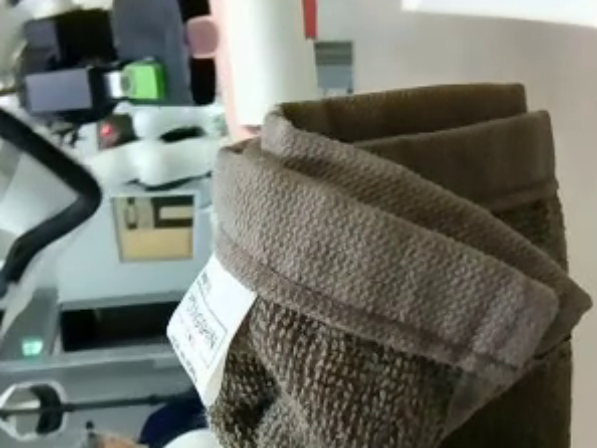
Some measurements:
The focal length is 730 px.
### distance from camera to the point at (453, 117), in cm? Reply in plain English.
From the lens, the point at (453, 117) is about 13.4 centimetres away.

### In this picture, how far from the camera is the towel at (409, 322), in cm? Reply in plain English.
The camera sees the towel at (409, 322) at a depth of 10.7 centimetres.

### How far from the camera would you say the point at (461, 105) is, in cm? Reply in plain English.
The distance from the camera to the point at (461, 105) comes out to 13.4 centimetres.

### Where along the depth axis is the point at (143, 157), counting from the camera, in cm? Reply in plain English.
In camera coordinates, the point at (143, 157) has a depth of 217.3 centimetres.

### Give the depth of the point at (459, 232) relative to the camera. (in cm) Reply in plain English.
In camera coordinates, the point at (459, 232) has a depth of 11.0 centimetres.

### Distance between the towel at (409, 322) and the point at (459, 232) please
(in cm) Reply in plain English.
Taking depth into account, the towel at (409, 322) and the point at (459, 232) are 1.6 centimetres apart.

